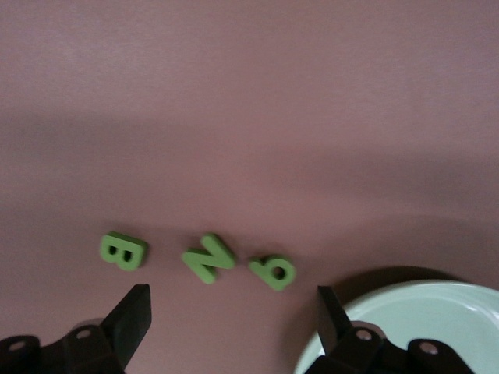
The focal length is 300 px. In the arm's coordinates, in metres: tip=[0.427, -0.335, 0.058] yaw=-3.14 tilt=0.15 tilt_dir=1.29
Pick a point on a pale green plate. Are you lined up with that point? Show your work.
Pale green plate: pixel (456, 313)
Where the gripper would land: (241, 252)
Error right in the image ≈ 0.163 m
Error up in the image ≈ -0.048 m
Image right, in the arm's axes = (cos(yaw), sin(yaw)) = (cos(-3.14), sin(-3.14)) = (-1.000, -0.002)
Image up, in the arm's axes = (-sin(yaw), cos(yaw)) = (0.002, -1.000)
Move = error right × image right + error up × image up = 0.163 × (-1.000, -0.002) + (-0.048) × (0.002, -1.000) = (-0.163, 0.048) m
New position = tip + move = (0.427, -0.335) + (-0.163, 0.048) = (0.264, -0.287) m
Length of the move = √((-0.163)² + 0.048²) = 0.170 m
Lined up (within 0.02 m)? 0.170 ≥ 0.02, so no
